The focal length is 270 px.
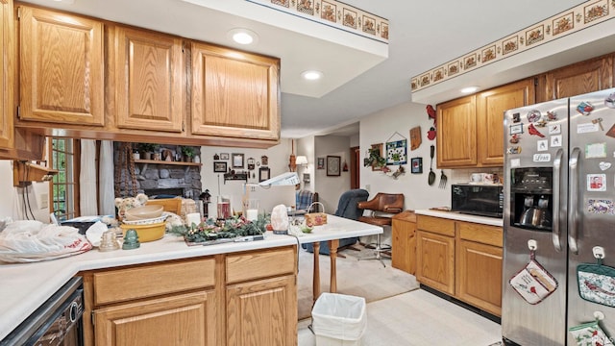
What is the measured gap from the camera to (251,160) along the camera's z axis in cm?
722

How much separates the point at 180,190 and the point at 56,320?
505 centimetres

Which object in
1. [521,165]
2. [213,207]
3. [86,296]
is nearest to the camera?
[86,296]

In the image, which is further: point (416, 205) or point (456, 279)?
point (416, 205)

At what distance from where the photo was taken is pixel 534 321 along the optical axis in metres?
1.89

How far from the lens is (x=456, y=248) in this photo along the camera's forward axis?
262 cm

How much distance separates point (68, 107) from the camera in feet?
4.85

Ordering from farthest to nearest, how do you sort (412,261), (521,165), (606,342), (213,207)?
(213,207), (412,261), (521,165), (606,342)

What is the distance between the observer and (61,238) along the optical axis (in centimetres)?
135

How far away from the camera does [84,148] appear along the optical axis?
339 centimetres

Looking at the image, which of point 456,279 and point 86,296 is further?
point 456,279

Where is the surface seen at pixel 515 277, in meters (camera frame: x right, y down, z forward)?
(1.51, 0.76, 1.99)

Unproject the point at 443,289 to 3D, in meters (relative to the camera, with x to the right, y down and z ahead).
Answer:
(1.37, 1.17, 2.75)

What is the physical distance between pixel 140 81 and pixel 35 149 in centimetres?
78

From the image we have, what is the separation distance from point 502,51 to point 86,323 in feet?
10.8

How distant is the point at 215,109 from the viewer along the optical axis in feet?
5.94

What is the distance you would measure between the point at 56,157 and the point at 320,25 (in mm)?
3032

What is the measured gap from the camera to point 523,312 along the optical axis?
1.95 m

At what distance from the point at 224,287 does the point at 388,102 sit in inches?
140

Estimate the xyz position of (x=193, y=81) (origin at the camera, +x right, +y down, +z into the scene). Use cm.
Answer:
(-72, -58, 174)

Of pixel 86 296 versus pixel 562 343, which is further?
pixel 562 343

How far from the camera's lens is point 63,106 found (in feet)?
4.82

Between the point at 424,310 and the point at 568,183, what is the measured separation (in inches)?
62.9
